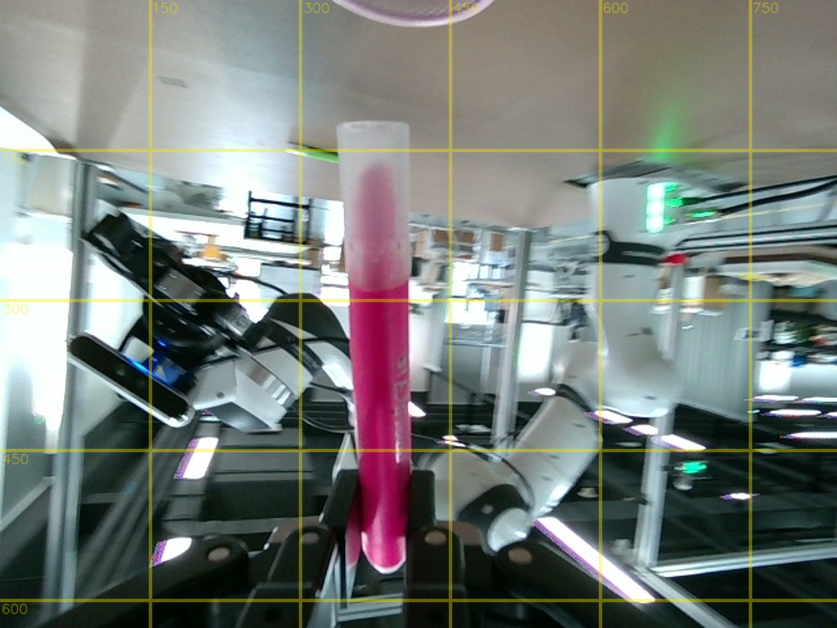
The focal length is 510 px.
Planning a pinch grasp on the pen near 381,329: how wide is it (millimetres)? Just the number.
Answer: 15
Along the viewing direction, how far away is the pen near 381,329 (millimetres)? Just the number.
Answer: 122
